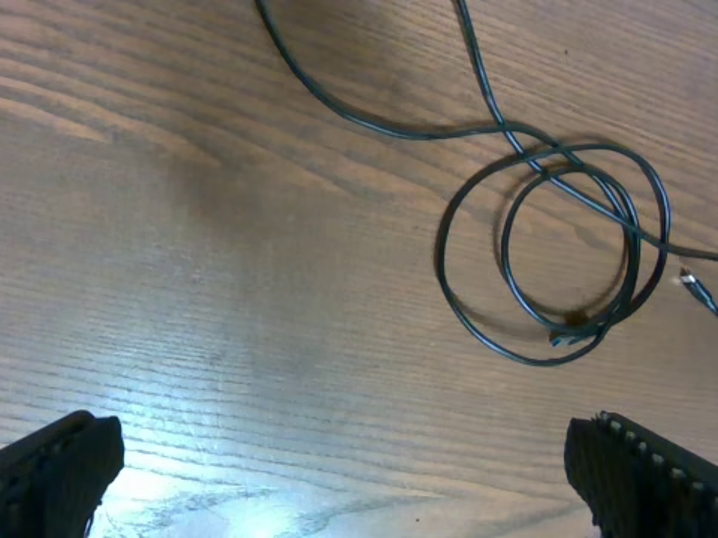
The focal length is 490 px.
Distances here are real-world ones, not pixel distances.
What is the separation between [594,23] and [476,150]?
0.133 m

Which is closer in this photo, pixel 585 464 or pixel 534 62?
pixel 585 464

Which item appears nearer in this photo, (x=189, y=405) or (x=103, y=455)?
(x=103, y=455)

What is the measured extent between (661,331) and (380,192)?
238mm

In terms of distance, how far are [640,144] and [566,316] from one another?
13.9 centimetres

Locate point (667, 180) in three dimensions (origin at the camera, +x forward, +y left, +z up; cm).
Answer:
(36.2, -22.8, 6.6)

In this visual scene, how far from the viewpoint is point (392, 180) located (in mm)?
303

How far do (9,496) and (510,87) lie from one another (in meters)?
0.337

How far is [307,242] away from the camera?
28.9 centimetres

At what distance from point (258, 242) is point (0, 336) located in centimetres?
14.1

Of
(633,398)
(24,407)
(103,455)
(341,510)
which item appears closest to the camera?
(103,455)

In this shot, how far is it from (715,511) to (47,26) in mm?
323

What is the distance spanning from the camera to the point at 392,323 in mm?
304

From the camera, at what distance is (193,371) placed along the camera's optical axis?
0.892 feet

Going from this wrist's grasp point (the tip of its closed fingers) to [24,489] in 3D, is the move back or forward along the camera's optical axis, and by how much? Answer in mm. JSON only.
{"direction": "back", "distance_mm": 27}

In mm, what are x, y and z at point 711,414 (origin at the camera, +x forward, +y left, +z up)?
(375, -270, -112)

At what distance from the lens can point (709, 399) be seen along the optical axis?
1.231 feet

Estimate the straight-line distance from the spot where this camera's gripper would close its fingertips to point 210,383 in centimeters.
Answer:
19.9

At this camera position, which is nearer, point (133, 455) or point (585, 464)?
point (585, 464)

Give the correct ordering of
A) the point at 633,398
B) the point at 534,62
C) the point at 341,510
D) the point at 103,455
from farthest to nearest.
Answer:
the point at 633,398 > the point at 534,62 > the point at 341,510 > the point at 103,455

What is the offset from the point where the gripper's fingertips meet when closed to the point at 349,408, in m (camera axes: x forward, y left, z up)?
(0.202, 0.003, -0.052)

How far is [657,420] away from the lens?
0.362m

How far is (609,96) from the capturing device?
347mm

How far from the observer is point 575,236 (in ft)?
1.115

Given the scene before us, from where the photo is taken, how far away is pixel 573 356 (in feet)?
1.104

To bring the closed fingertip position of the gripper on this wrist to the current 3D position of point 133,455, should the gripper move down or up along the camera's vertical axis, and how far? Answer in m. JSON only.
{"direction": "down", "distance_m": 0.069}

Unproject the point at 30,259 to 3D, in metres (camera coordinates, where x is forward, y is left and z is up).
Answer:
(0.249, 0.172, 0.005)
